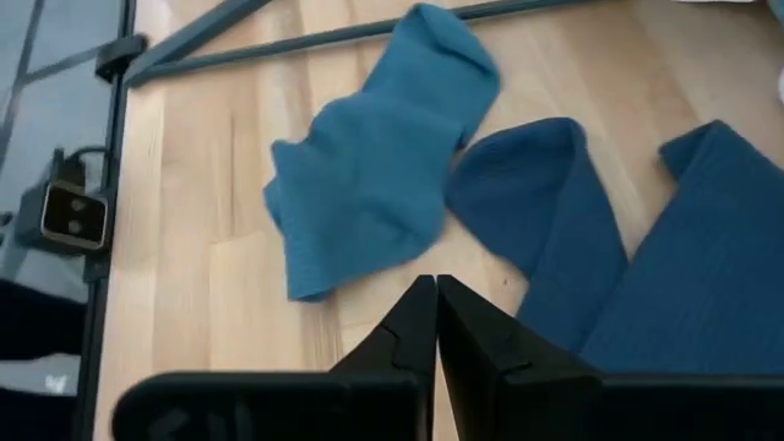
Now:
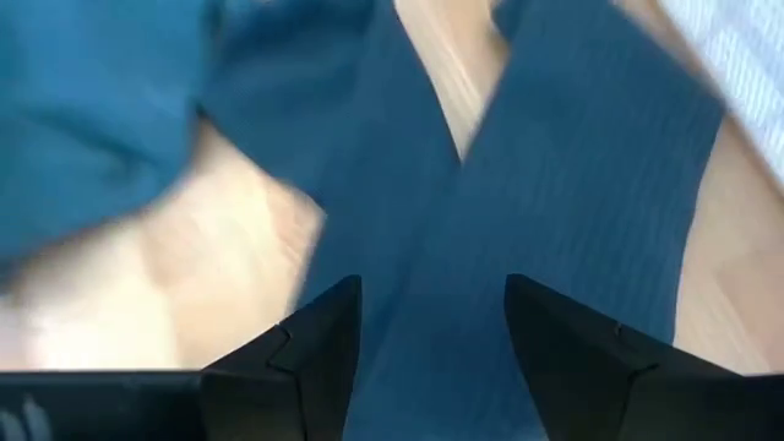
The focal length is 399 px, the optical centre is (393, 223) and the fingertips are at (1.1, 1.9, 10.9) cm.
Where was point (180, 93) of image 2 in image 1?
[437, 192]
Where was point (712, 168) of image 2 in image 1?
out of view
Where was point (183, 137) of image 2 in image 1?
[435, 219]
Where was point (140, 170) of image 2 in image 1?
[408, 238]
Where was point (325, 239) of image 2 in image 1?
[528, 302]
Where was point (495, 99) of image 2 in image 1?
[659, 218]
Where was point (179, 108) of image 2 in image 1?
[437, 202]
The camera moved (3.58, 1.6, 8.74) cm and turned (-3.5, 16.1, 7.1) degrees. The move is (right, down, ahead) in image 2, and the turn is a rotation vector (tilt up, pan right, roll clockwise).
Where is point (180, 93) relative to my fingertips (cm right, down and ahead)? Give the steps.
Match in image 1: (437, 192)
Lens distortion: small
Without the rotation = (437, 192) rotated by (3.5, -16.1, -7.1) degrees = (318, 169)
Parallax in x = 318 − 180 = 138 px
Pixels from centre = 318 − 393 = -75 px
Depth = (focal length × move right − pixels from centre × move ahead) ÷ parallax = (399 × 3.58 − (-75) × 8.74) ÷ 138 = (1428.42 − (-655.5)) ÷ 138 = 2083.92 ÷ 138 = 15.1 cm
Right of the camera = (x − centre x) × depth ÷ focal length = (180 − 393) × 15.1 ÷ 399 = -8.1 cm
Down from the camera = (y − centre y) × depth ÷ focal length = (93 − 223) × 15.1 ÷ 399 = -4.9 cm
From the fingertips = (right, down, depth) − fingertips = (-8.1, -4.9, 15.1) − (1.1, 1.9, 10.9) = (-9.2, -6.8, 4.2) cm
Between the fingers? no
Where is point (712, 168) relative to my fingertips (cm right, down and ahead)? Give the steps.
Match in image 1: out of view, so can't triangulate
Estimated depth ≈ 14.5 cm
Right of the camera = (x − centre x) × depth ÷ focal length = (712 − 393) × 14.5 ÷ 399 = 11.6 cm
Down from the camera = (y − centre y) × depth ÷ focal length = (168 − 223) × 14.5 ÷ 399 = -2.0 cm
From the fingertips = (right, down, depth) − fingertips = (11.6, -2.0, 14.5) − (1.1, 1.9, 10.9) = (10.5, -3.9, 3.6) cm
Between the fingers? no
